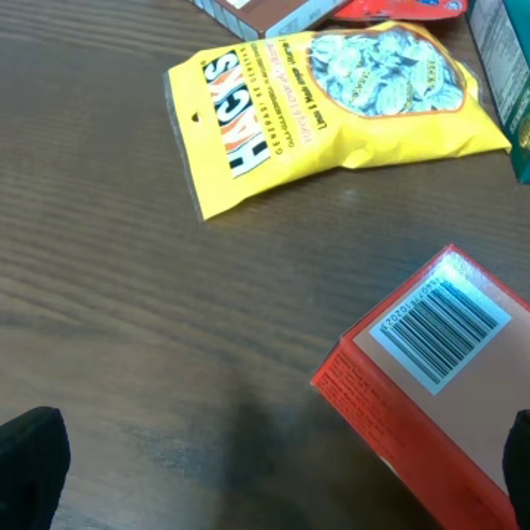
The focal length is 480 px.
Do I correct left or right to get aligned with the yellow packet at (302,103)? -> The yellow packet at (302,103)? right.
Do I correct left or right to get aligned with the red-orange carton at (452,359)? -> The red-orange carton at (452,359)? right.
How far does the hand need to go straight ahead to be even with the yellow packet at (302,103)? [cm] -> 17.9 cm ahead.
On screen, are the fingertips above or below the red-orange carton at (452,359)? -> In the image, the fingertips are below the red-orange carton at (452,359).
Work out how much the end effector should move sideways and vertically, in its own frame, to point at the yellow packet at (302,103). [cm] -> Move the gripper 1.0 cm right and 4.0 cm up.
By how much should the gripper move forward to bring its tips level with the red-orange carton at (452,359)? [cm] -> 5.4 cm forward.
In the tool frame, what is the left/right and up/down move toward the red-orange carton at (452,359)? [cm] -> You'd move 5.6 cm right and 2.3 cm down.
